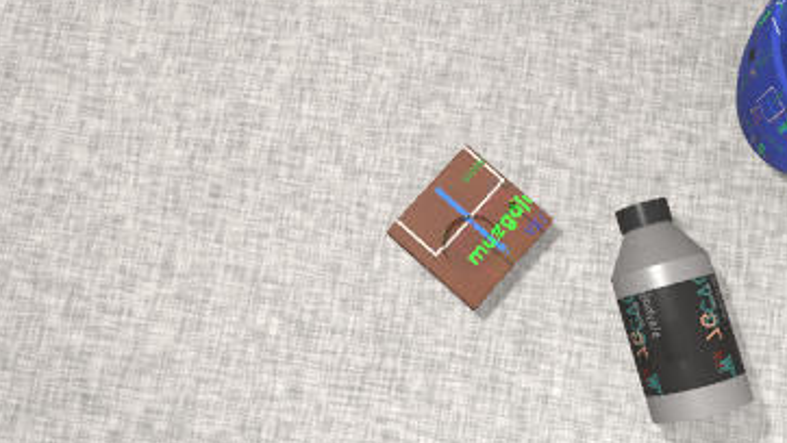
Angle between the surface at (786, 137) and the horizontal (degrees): 86
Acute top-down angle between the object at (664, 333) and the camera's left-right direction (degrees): 76
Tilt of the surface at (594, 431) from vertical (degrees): 90
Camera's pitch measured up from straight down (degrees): 11
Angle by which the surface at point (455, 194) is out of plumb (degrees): 90
